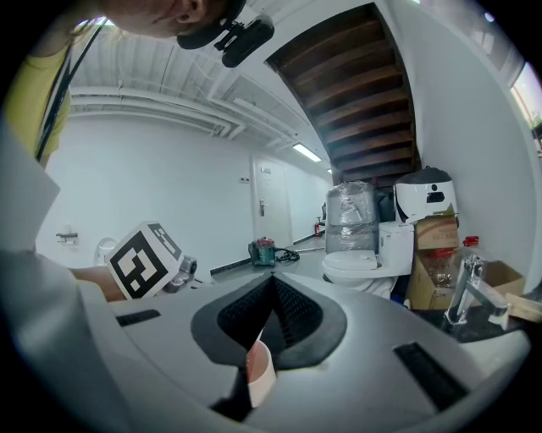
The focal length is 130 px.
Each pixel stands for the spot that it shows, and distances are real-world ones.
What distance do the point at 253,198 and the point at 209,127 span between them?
4.838 ft

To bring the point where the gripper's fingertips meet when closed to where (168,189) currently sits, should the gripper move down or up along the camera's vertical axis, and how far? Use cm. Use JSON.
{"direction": "up", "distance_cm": 34.5}

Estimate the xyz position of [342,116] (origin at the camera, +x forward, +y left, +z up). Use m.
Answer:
(1.227, -0.837, 1.165)

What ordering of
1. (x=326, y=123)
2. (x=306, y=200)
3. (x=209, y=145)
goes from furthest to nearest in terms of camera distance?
(x=306, y=200), (x=209, y=145), (x=326, y=123)

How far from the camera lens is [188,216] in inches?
62.05

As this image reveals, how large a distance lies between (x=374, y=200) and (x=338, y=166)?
1.093m

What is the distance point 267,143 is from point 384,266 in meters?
2.903

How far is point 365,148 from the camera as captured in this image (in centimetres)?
144.8

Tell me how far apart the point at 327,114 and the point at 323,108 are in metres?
0.095

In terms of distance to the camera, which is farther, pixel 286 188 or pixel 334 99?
pixel 286 188

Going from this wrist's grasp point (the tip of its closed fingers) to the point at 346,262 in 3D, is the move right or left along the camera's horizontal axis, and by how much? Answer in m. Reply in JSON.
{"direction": "right", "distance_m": 0.547}

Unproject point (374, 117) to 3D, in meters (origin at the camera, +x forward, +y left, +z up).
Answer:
(1.120, -1.258, 1.172)

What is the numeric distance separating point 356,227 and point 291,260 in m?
1.428

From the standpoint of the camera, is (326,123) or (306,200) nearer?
(326,123)

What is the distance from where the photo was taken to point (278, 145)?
271.6cm

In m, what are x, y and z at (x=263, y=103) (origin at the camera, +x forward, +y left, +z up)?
(1.694, 0.157, 1.749)

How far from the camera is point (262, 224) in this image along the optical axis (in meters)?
2.582

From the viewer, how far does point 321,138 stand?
5.157 feet

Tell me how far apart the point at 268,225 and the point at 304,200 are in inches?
65.91

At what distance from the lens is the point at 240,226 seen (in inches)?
86.66

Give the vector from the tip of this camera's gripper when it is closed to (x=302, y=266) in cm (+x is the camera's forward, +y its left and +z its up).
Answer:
(181.9, -47.4, -82.7)

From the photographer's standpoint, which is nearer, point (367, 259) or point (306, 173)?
point (367, 259)

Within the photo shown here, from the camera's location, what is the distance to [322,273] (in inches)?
63.30

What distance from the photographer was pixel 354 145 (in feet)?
5.059

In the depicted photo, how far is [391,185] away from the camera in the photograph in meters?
1.642

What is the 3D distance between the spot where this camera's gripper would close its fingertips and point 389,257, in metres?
1.014

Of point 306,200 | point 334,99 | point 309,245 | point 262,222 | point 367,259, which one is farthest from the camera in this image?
point 306,200
